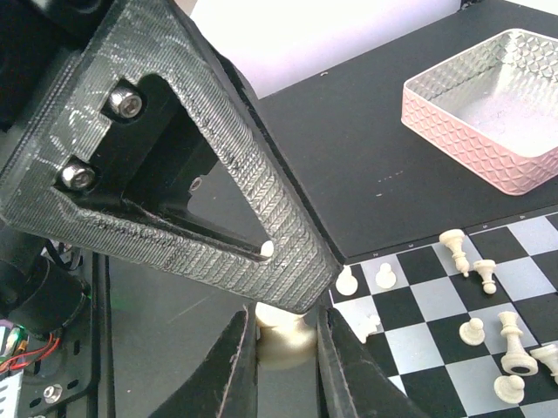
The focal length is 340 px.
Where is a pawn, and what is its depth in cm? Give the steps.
Pixel: (472, 333)
Opposite edges: (472, 319), (472, 345)
Size in pixels = 345 - 319 = 26 px
True size: about 1.9 cm
Distance from the camera = focal length * true size / size in pixels = 340 * 1.9 / 26 = 24.8 cm
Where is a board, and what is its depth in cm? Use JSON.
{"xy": [446, 374], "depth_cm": 22.9}
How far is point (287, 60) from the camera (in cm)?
60.0
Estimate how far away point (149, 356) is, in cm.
31.1
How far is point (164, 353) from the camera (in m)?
0.309
